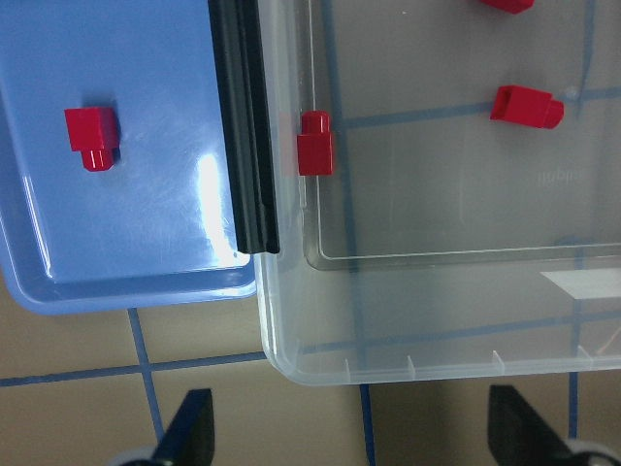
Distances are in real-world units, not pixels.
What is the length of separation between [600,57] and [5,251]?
23.48 inches

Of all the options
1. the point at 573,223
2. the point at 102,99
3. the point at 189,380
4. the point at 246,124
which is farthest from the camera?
the point at 189,380

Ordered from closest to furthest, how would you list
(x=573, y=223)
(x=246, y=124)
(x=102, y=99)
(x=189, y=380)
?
(x=246, y=124)
(x=102, y=99)
(x=573, y=223)
(x=189, y=380)

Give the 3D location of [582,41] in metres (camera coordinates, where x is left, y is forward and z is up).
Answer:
(-0.251, 0.417, 0.180)

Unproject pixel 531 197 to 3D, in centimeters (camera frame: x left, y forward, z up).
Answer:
(-22.0, 45.4, 3.8)

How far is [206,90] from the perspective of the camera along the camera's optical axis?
427 millimetres

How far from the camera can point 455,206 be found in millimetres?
456

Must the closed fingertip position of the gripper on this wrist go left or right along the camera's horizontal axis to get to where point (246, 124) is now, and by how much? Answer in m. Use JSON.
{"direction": "left", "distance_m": 0.050}

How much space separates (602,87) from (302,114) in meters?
0.287

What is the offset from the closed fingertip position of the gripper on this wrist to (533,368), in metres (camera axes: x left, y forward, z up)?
(-0.144, 0.160, -0.038)

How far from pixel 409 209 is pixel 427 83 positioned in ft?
0.397

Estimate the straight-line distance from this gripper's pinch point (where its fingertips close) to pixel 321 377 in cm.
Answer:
15.3

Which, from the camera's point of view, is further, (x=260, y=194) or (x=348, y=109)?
(x=348, y=109)

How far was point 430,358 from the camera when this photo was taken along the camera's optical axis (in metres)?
0.328

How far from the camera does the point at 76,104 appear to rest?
428 millimetres

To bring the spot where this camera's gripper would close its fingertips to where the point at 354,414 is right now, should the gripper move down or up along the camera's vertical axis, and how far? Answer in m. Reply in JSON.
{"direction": "down", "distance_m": 0.147}

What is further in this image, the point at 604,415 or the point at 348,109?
the point at 604,415

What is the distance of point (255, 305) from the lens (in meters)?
0.481

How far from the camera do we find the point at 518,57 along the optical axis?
1.379 feet

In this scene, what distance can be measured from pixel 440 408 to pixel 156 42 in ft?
1.590

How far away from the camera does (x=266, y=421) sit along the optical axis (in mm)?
516

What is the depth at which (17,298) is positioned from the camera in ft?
1.456

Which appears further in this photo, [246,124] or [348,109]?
[348,109]

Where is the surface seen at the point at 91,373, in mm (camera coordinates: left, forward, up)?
(246, 500, -154)

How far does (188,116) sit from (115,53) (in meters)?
0.085

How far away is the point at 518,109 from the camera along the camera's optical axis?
400 mm

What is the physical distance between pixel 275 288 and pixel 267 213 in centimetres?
5.5
